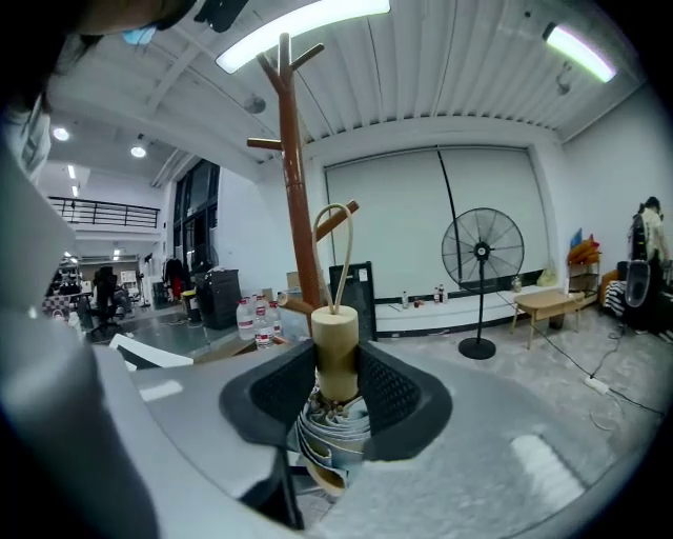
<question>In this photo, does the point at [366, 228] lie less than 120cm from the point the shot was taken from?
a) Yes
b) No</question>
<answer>b</answer>
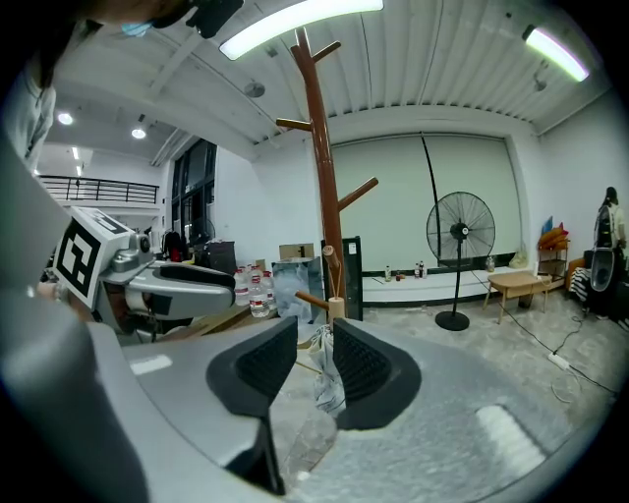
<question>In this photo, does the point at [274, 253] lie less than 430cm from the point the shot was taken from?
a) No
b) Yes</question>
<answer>b</answer>
